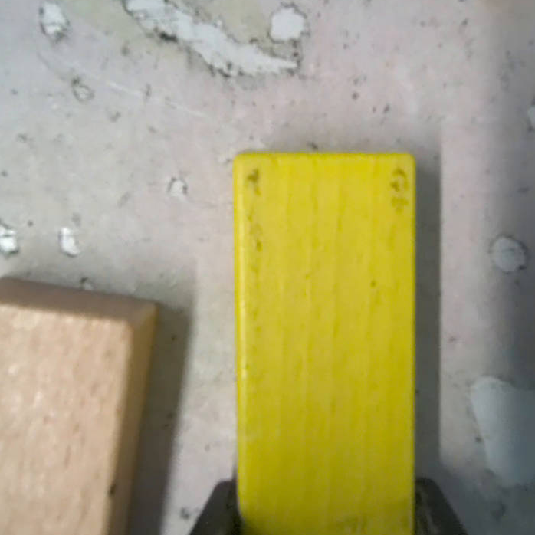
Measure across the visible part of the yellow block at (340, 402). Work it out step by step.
Actual size ≈ 2.7 cm
Endpoints: (238, 402), (412, 402)
Size in the image = 412 - 238 = 174 px
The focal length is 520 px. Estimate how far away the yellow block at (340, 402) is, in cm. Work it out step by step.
Depth = focal length · actual size / size in the image = 520 · 2.7 / 174 = 8.1 cm
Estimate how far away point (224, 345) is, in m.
0.096
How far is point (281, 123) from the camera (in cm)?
9.5
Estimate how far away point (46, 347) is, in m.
0.082
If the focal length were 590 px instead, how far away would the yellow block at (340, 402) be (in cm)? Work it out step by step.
Depth = focal length · actual size / size in the image = 590 · 2.7 / 174 = 9.2 cm
